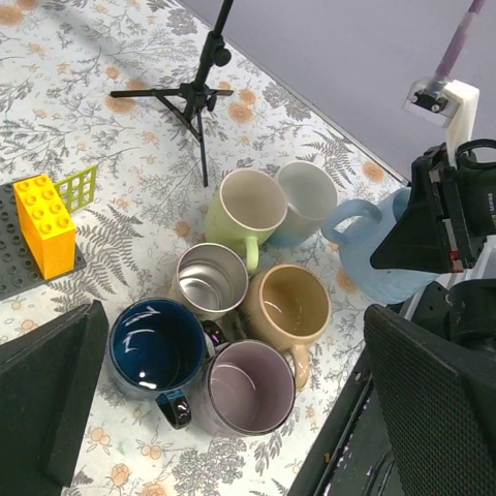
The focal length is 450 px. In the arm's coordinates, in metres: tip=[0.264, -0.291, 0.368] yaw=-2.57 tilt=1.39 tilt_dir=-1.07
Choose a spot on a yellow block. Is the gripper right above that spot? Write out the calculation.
Yellow block: pixel (45, 221)
Where the gripper would land: (119, 432)
Offset right in the image ≈ -0.097 m
Offset up in the image ≈ 0.162 m
Image right, in the arm's axes = (cos(yaw), sin(yaw)) = (cos(-2.57), sin(-2.57)) = (-0.841, -0.541)
Image up, in the arm's axes = (-sin(yaw), cos(yaw)) = (0.541, -0.841)
Move = offset right × image right + offset up × image up = -0.097 × (-0.841, -0.541) + 0.162 × (0.541, -0.841) = (0.169, -0.084) m
Target = tip + move = (0.264, -0.291) + (0.169, -0.084) = (0.433, -0.375) m
Distance to move = √(0.169² + (-0.084)²) = 0.189 m
Lined up (within 0.02 m)? 0.189 ≥ 0.02, so no
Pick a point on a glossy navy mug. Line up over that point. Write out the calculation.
Glossy navy mug: pixel (155, 350)
Where the gripper would land: (119, 432)
Offset right in the image ≈ 0.027 m
Offset up in the image ≈ 0.083 m
Image right, in the arm's axes = (cos(yaw), sin(yaw)) = (cos(-2.57), sin(-2.57)) = (-0.841, -0.541)
Image up, in the arm's axes = (-sin(yaw), cos(yaw)) = (0.541, -0.841)
Move = offset right × image right + offset up × image up = 0.027 × (-0.841, -0.541) + 0.083 × (0.541, -0.841) = (0.022, -0.084) m
Target = tip + move = (0.264, -0.291) + (0.022, -0.084) = (0.286, -0.375) m
Distance to move = √(0.022² + (-0.084)²) = 0.087 m
Lined up before moving (within 0.02 m)? 0.087 ≥ 0.02, so no
